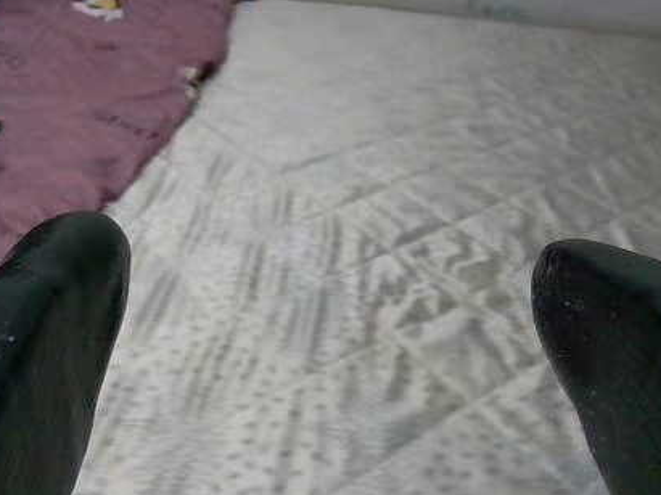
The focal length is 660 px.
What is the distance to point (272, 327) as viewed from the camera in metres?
0.581

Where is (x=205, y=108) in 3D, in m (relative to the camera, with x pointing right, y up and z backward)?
(-0.180, 0.200, -0.921)

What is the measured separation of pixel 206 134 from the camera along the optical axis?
85.9 centimetres

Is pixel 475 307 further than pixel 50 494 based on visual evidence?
Yes

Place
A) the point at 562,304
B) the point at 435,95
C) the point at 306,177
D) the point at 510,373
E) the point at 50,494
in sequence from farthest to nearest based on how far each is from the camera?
1. the point at 435,95
2. the point at 306,177
3. the point at 510,373
4. the point at 562,304
5. the point at 50,494

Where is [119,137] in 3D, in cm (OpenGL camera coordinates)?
(-26.4, 13.8, -79.7)

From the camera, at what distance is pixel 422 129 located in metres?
0.920

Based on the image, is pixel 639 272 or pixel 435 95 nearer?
pixel 639 272

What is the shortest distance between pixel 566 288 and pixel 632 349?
0.057 ft

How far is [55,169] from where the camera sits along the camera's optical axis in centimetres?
71.3

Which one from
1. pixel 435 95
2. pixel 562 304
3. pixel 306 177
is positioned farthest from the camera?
pixel 435 95

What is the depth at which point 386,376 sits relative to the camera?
0.547 meters

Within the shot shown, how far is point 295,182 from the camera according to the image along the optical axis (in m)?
0.779

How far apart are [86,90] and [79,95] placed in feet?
0.061

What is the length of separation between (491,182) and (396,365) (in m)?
0.346

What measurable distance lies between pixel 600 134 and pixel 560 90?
6.16 inches

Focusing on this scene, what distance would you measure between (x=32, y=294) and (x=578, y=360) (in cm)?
7.1

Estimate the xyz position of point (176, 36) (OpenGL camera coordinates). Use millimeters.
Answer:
(-254, 348, -1045)

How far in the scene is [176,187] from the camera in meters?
0.752

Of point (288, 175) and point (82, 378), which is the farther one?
point (288, 175)

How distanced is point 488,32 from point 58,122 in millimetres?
859

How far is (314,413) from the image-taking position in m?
0.510

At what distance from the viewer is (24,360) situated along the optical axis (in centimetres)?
6.4
